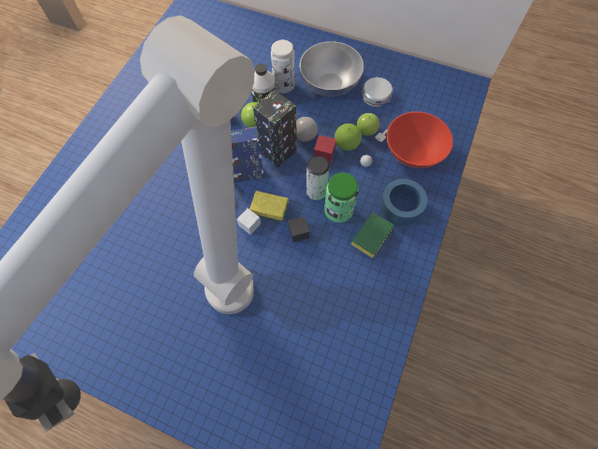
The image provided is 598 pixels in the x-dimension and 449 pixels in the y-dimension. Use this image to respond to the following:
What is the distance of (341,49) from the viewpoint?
132.0cm

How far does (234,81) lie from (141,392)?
2.532 ft

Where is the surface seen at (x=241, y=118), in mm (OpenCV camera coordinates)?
(-164, -303, 1292)

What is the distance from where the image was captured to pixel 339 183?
41.39 inches

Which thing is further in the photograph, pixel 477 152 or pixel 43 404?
pixel 477 152

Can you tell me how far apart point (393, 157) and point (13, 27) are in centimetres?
221.2

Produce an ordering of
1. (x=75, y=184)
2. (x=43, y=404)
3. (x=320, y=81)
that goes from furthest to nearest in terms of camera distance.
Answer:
(x=320, y=81)
(x=43, y=404)
(x=75, y=184)

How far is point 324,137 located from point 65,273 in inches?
33.03

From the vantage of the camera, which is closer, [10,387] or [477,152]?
[10,387]

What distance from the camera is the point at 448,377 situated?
160.9 centimetres

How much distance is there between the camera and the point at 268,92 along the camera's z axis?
122.1cm

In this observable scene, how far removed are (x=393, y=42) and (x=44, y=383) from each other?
1328 mm

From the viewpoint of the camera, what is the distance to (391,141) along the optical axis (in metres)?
1.227

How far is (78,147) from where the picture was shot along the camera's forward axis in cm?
125.3

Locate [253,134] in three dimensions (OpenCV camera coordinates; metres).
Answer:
(-0.105, -0.210, 1.056)

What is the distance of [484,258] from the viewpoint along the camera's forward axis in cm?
178.5

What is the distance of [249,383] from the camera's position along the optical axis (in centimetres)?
100.2
